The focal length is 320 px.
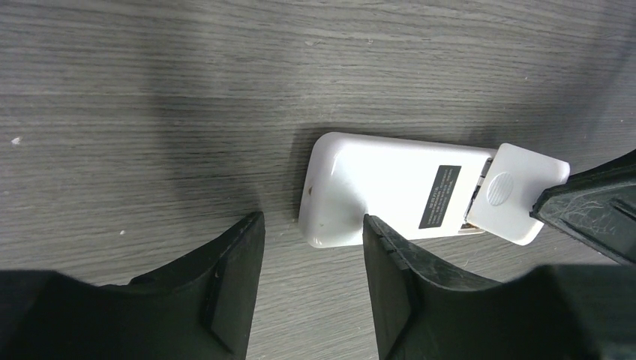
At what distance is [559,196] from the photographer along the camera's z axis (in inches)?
6.19

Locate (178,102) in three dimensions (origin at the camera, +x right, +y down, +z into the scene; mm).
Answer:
(-51, -29, 117)

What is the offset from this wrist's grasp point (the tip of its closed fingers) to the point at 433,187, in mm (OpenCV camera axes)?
(62, -15, 16)

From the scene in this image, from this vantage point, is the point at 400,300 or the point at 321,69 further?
the point at 321,69

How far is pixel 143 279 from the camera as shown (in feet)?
0.247

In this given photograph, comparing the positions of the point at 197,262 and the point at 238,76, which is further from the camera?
the point at 238,76

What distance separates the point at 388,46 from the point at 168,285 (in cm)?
12.9

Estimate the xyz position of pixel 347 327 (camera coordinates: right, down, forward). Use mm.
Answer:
(19, 96, 211)

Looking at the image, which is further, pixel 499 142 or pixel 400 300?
pixel 499 142

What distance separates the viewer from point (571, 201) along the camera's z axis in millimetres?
158

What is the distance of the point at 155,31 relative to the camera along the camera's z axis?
106 millimetres

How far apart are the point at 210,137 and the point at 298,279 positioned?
92mm

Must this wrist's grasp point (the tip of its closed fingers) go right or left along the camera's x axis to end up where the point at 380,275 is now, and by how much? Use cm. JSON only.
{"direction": "right", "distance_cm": 2.3}

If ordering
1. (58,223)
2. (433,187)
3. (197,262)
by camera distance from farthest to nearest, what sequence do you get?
(433,187), (58,223), (197,262)

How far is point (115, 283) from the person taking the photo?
13.6cm

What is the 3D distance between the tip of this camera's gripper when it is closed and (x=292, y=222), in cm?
1.4

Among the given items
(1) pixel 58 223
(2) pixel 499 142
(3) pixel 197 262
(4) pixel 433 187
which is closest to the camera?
(3) pixel 197 262

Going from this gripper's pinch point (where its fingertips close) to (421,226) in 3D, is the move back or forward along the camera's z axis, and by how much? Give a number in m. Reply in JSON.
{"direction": "forward", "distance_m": 0.024}

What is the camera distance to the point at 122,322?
0.046 meters

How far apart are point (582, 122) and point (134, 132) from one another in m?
0.286

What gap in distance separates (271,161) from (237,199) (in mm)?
23

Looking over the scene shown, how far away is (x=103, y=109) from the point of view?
0.108m

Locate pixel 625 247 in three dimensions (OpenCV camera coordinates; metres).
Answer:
(0.158, 0.034, 0.165)

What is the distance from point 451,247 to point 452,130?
8.9cm

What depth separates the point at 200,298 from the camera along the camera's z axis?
0.221ft

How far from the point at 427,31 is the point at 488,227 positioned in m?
0.111

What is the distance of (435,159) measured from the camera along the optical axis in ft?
0.523
